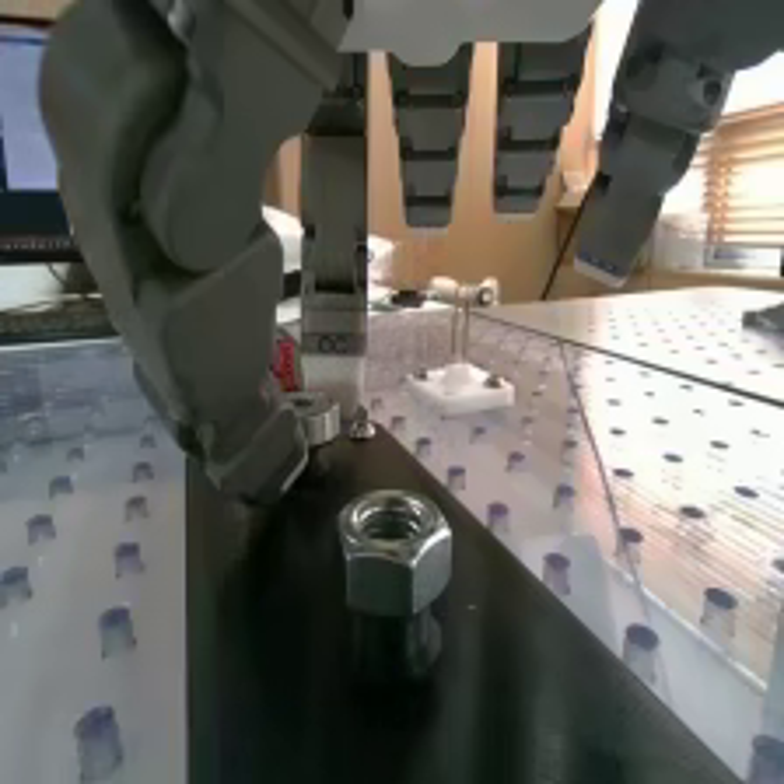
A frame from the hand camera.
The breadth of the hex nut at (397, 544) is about 1.8 centimetres.
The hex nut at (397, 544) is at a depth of 7.7 centimetres.
